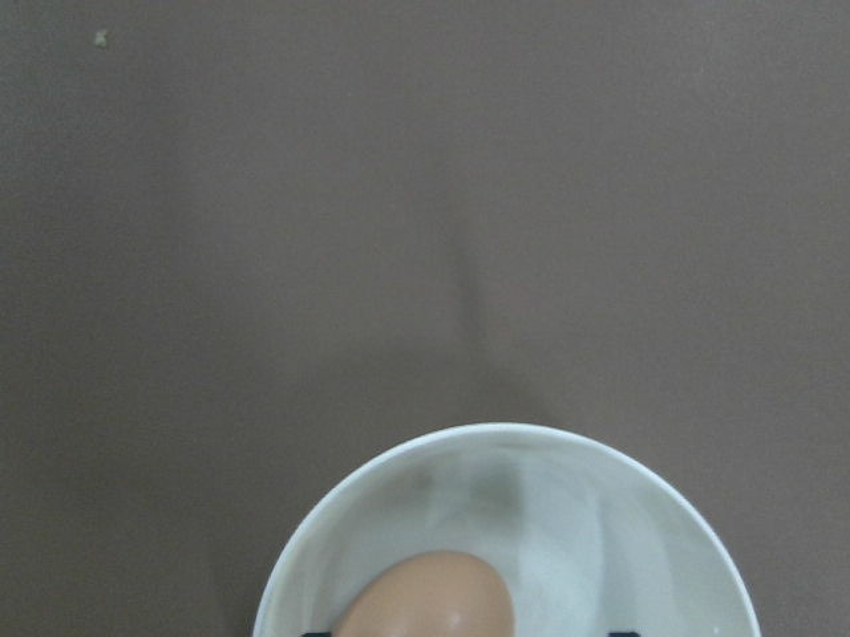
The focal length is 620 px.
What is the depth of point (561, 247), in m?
0.20
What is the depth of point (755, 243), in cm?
19.4
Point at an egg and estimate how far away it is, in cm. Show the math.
Position in the image: (446, 593)
Edge pixels: (360, 593), (509, 593)
Size in the image = 509 − 360 = 149 px
True size ≈ 4.2 cm
Depth = focal length × true size ÷ size in the image = 620 × 4.2 ÷ 149 = 17.5 cm
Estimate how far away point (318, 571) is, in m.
0.17
